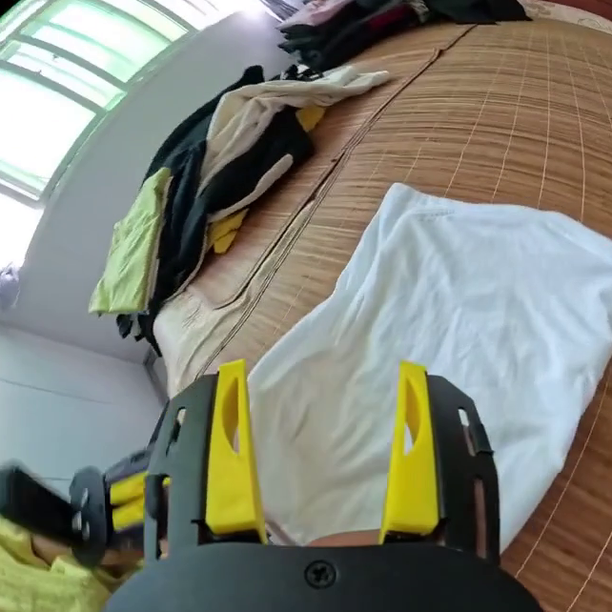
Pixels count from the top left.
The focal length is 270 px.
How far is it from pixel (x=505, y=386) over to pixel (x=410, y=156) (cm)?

37.6

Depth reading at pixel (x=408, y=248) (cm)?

28.0

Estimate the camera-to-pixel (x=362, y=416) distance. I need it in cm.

23.4

